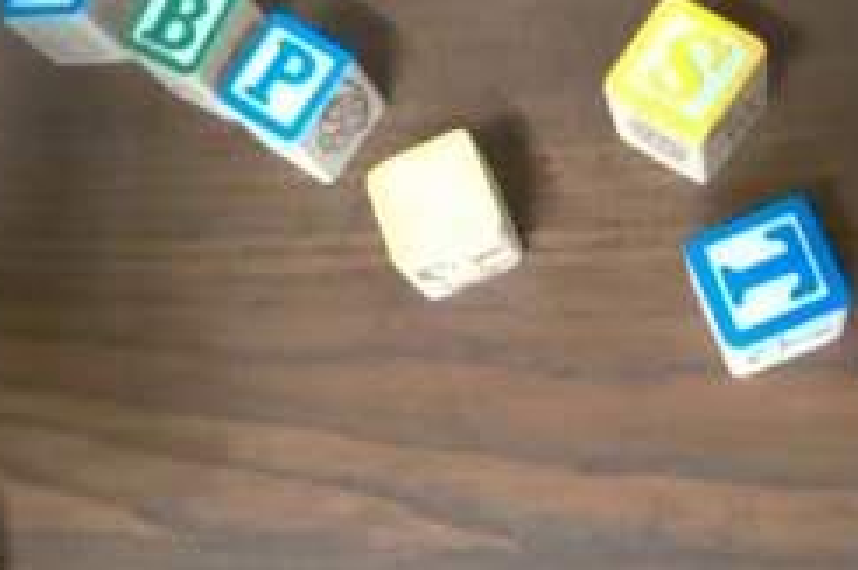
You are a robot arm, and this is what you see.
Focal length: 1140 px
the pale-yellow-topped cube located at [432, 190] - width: 31 millimeters
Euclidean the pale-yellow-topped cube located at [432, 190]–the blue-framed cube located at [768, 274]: 87 millimeters
